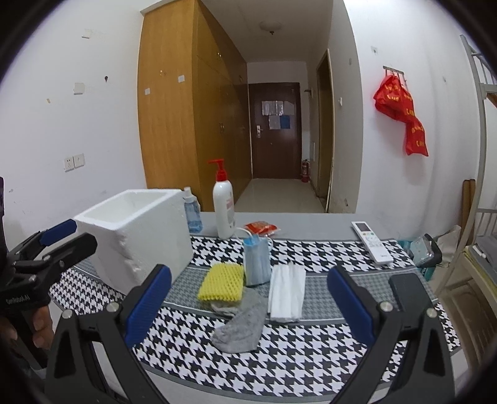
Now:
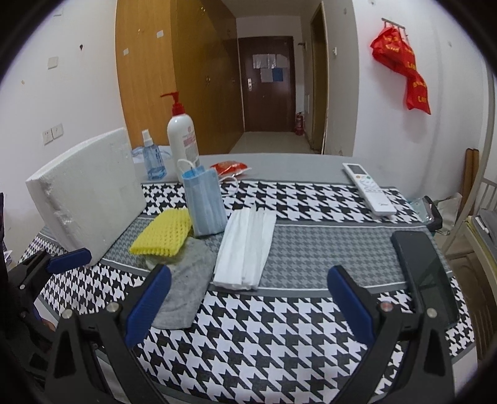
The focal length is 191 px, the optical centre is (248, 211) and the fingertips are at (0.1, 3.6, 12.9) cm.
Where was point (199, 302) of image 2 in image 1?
[260, 332]
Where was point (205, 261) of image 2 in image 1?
[262, 304]
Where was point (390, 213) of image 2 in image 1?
[389, 262]
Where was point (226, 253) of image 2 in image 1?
[276, 298]
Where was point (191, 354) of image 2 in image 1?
[259, 367]
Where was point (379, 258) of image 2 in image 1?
[379, 296]
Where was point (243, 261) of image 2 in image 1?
[290, 303]
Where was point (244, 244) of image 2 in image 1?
[289, 291]
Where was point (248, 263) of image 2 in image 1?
[293, 304]
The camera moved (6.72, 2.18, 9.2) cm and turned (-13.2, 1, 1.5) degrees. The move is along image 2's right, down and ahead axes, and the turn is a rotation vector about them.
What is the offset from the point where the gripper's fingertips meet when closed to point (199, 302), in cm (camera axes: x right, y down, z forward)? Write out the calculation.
Match in image 1: (260, 332)
Lens distortion: too large to triangulate
Estimated depth ≈ 17.4 cm
Right of the camera ≈ -5.0 cm
Down from the camera ≈ 9.2 cm
Offset = (right, down, depth) - fingertips = (-5.0, 9.2, 17.4) - (0.1, 3.6, 12.9) = (-5.1, 5.6, 4.5) cm
Between the fingers? no
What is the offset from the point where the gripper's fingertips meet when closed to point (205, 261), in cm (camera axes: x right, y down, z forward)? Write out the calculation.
Match in image 1: (262, 304)
Lens distortion: too large to triangulate
Estimated depth ≈ 20.6 cm
Right of the camera ≈ -4.9 cm
Down from the camera ≈ 5.6 cm
Offset = (right, down, depth) - fingertips = (-4.9, 5.6, 20.6) - (0.1, 3.6, 12.9) = (-5.0, 2.0, 7.7) cm
Between the fingers? no
